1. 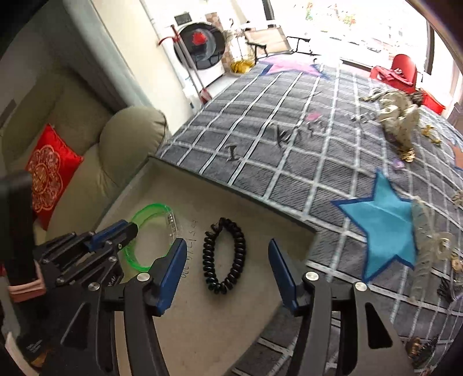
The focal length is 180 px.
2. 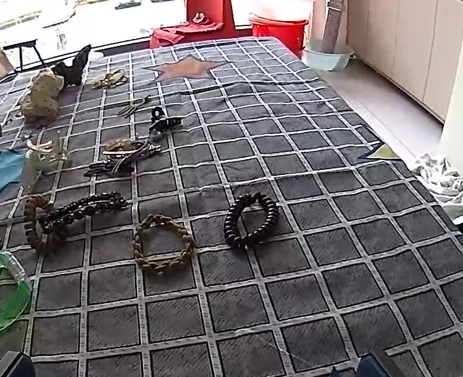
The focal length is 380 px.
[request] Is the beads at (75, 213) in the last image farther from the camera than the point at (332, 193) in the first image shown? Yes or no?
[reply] Yes.
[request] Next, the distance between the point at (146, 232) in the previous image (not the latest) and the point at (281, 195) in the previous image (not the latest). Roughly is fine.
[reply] 15 centimeters.
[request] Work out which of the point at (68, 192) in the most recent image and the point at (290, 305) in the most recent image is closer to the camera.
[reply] The point at (290, 305) in the most recent image.
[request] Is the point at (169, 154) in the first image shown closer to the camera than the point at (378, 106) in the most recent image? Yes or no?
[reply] Yes.
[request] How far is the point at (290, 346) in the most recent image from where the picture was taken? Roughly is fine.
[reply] 22 centimeters.
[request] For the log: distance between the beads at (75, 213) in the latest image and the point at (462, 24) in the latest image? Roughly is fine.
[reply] 158 centimeters.
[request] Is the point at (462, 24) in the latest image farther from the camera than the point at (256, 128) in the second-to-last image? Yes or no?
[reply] Yes.
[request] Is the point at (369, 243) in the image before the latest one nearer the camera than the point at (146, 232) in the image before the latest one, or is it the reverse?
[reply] The point at (369, 243) in the image before the latest one.
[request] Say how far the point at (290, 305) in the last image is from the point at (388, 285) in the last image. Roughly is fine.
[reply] 8 centimeters.
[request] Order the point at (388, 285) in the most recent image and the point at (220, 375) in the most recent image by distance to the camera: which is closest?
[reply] The point at (220, 375) in the most recent image.
